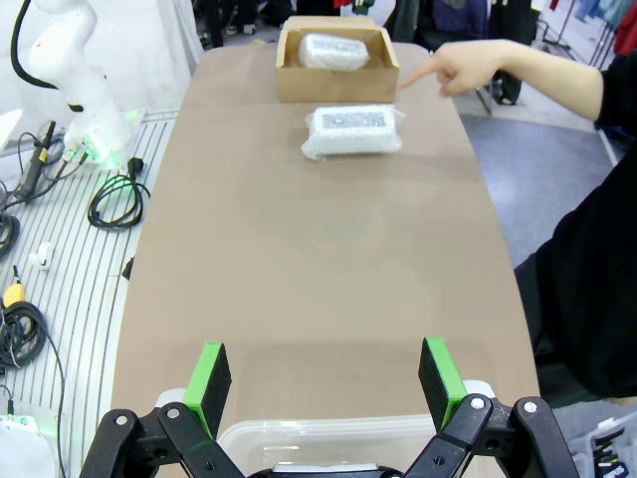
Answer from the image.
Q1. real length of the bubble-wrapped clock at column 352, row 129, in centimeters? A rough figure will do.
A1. around 15 cm

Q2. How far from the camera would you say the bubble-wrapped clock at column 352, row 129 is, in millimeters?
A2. Somewhere near 589 mm.

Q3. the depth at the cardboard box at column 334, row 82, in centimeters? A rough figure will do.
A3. Maybe 67 cm.

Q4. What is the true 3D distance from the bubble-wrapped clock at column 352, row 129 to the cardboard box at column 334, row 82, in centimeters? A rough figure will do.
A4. They're about 15 cm apart.

